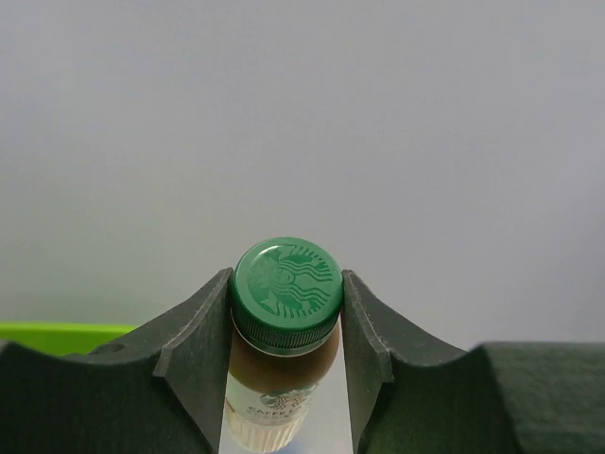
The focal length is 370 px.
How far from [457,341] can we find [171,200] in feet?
2.000

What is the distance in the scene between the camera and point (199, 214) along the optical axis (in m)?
0.602

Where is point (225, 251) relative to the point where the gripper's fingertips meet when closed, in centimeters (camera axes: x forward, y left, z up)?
(47.8, 12.9, -1.4)

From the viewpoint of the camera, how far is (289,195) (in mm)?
614

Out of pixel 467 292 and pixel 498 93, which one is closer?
pixel 498 93

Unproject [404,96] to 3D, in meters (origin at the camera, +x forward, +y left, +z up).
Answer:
(0.583, -0.156, 0.214)

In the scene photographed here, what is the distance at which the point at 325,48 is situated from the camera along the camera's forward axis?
1.788ft

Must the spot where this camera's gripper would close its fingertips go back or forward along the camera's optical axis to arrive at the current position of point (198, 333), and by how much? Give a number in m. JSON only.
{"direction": "back", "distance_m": 0.058}

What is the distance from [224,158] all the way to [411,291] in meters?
0.417

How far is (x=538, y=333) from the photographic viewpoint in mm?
773

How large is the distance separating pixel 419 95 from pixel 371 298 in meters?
0.554

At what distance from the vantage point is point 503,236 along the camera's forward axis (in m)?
0.692

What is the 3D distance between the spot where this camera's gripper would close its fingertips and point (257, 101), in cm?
46.6

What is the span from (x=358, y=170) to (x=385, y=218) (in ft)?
0.323

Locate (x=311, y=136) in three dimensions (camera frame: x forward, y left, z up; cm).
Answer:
(58.6, -0.9, 15.0)

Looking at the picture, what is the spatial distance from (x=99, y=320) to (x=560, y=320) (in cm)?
89.9

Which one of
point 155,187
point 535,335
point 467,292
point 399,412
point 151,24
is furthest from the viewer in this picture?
point 535,335

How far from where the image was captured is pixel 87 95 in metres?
0.519

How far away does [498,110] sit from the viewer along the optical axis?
1.996ft

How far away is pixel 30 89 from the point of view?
50.5 centimetres

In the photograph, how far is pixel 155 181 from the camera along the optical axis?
575mm

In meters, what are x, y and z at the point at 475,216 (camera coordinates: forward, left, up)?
(0.671, -0.308, 0.028)

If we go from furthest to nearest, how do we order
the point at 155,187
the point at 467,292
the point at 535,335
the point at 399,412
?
the point at 535,335 → the point at 467,292 → the point at 155,187 → the point at 399,412

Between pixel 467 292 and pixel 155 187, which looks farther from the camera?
pixel 467 292

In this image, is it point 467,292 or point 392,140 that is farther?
point 467,292

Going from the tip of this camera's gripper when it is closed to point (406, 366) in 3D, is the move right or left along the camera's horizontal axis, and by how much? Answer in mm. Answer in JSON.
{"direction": "right", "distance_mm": 22}

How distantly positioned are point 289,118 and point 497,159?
14.49 inches
